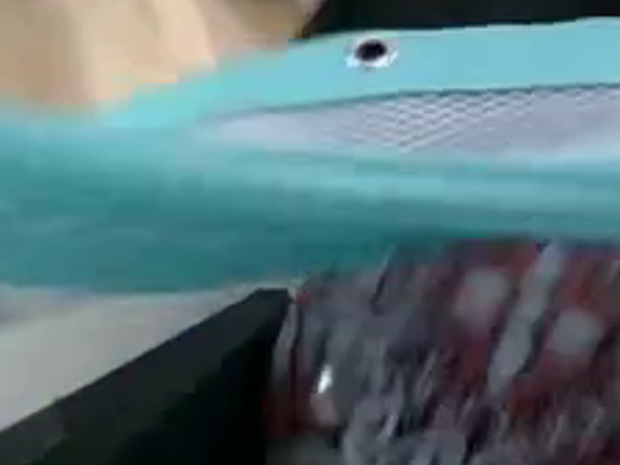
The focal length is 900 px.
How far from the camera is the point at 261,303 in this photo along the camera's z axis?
10.1 cm

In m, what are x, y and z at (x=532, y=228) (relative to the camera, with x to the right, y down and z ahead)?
(0.020, 0.000, 0.078)

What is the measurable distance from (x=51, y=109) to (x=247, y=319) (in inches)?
10.94

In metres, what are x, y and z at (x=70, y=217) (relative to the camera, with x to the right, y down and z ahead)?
(-0.017, -0.001, 0.070)

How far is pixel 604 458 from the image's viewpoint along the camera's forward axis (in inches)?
3.02

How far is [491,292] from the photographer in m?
0.080

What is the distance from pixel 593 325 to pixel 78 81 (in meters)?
0.316

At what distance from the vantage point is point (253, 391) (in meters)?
0.092

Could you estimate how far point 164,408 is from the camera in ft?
0.252

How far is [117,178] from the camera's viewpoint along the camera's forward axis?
0.225ft

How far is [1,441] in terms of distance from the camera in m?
0.073

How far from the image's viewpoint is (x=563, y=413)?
7.7 cm

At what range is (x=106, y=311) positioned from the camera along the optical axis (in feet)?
0.939

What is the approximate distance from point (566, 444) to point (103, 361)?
0.695 ft

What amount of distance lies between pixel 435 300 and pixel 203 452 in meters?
0.024

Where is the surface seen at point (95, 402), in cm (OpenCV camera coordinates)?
(-1.7, 1.4, 7.9)
